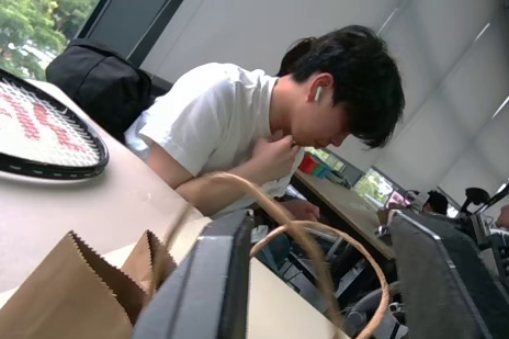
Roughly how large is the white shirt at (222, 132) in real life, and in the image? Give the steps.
True size ≈ 21.9 cm
Edges: (176, 83), (247, 159)
Size in pixels = √((247 − 176)² + (159 − 83)²) = 104 px
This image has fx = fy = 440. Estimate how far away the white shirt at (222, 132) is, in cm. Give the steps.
Depth = focal length × true size / size in pixels = 440 × 21.9 / 104 = 92.7 cm
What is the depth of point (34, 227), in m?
0.427
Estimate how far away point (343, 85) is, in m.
0.856
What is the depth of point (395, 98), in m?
0.869
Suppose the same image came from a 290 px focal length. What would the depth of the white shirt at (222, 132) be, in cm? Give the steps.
Depth = focal length × true size / size in pixels = 290 × 21.9 / 104 = 61.1 cm
